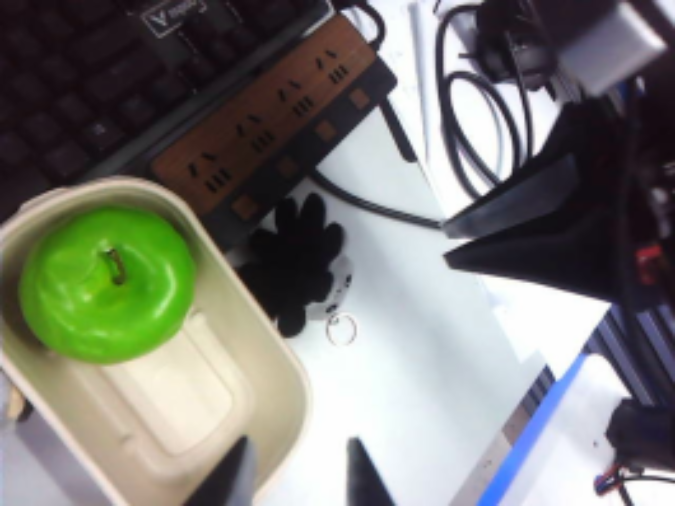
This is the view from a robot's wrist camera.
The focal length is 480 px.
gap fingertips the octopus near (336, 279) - 21 centimetres
